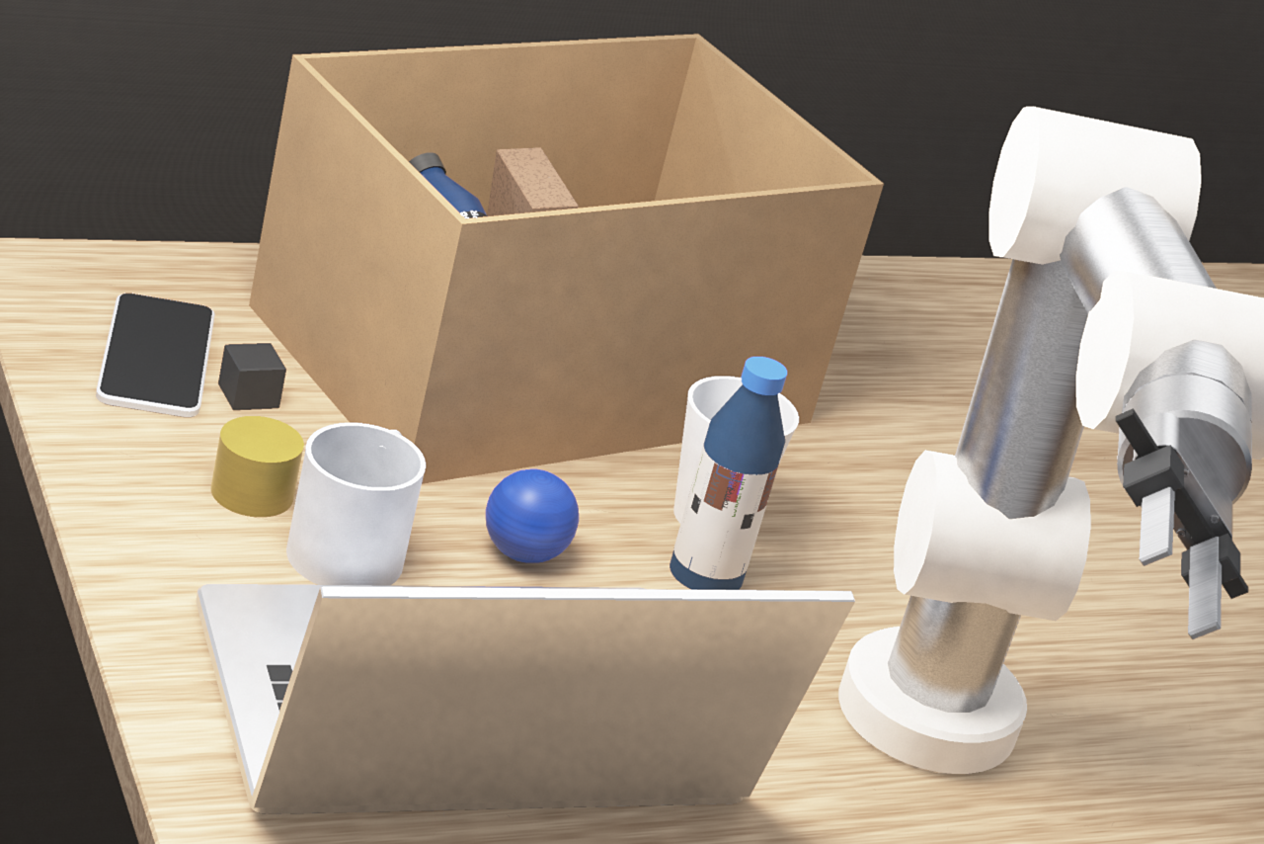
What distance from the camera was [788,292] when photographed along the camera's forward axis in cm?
207.9

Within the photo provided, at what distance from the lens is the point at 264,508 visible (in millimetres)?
1889

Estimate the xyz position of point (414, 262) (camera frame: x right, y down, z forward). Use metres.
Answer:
(-0.155, -0.114, 1.916)

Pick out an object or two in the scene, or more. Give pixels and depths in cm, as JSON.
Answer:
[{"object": "laptop", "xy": [509, 692], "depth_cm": 158.9}, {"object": "bottle", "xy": [732, 482], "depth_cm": 188.8}]

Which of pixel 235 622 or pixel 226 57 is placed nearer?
pixel 235 622

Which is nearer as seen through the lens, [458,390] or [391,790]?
[391,790]

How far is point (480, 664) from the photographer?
1.56m

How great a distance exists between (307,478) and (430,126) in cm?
41.8

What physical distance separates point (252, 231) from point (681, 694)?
3.288 feet

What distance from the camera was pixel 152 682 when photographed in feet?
5.61

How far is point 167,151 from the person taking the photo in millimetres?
2415

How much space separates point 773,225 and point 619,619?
54.9cm

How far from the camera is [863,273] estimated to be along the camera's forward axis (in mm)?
2433

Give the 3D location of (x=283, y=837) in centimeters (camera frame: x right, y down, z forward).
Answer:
(-20.9, 24.9, 161.4)

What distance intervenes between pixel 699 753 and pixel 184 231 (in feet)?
3.22

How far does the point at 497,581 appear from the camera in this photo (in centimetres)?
189.1

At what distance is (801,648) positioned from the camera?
5.327ft

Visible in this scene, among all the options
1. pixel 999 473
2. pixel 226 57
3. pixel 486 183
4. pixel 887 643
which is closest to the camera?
pixel 999 473
